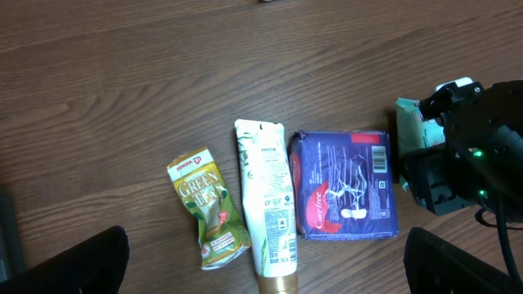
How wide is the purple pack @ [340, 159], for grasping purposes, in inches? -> About 4.7in across.
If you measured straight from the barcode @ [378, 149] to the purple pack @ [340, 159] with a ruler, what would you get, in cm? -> Close to 5.1cm.
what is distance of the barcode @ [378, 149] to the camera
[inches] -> Maybe 12.6in.
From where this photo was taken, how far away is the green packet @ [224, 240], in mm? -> Depth: 280mm.
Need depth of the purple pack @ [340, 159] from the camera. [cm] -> I'd estimate 31.3cm.
